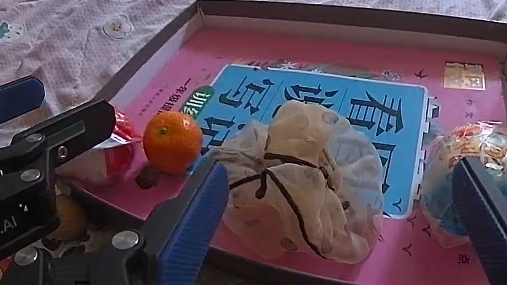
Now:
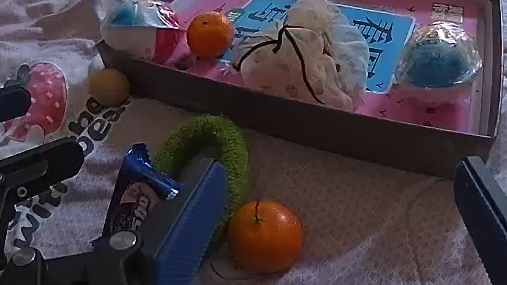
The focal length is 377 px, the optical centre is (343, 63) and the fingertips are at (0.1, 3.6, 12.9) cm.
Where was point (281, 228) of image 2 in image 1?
out of view
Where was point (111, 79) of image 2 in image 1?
[63, 210]
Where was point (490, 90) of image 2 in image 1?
out of view
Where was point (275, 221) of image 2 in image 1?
out of view
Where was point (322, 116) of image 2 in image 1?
out of view
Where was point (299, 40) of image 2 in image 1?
[290, 185]
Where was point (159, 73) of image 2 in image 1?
[115, 213]
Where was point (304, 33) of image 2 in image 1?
[296, 172]
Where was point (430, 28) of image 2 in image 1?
[463, 136]
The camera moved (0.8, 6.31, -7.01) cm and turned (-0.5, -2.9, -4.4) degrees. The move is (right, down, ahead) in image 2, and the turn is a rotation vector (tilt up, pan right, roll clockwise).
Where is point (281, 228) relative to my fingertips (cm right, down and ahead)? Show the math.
Same point in image 1: out of view, so can't triangulate
Depth by eye ≈ 16.7 cm
Right of the camera ≈ -3.0 cm
Down from the camera ≈ 7.9 cm
From the fingertips = (right, down, depth) − fingertips = (-3.0, 7.9, 16.7) − (0.1, 3.6, 12.9) = (-3.1, 4.3, 3.8) cm
Between the fingers? no
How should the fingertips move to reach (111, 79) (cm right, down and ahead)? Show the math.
Same point in image 1: (63, 210)
Lens distortion: too large to triangulate
Depth by eye ≈ 24.6 cm
Right of the camera ≈ -17.5 cm
Down from the camera ≈ 1.2 cm
From the fingertips = (right, down, depth) − fingertips = (-17.5, 1.2, 24.6) − (0.1, 3.6, 12.9) = (-17.6, -2.4, 11.7) cm
Between the fingers? no
